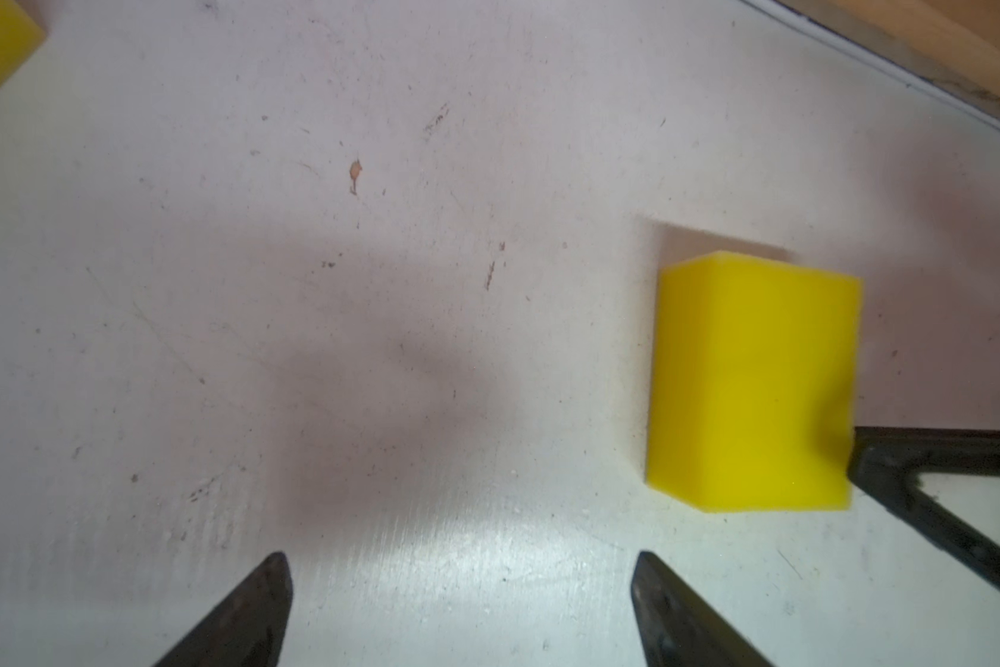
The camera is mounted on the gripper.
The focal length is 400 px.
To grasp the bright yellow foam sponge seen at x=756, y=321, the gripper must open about 7.8 centimetres.
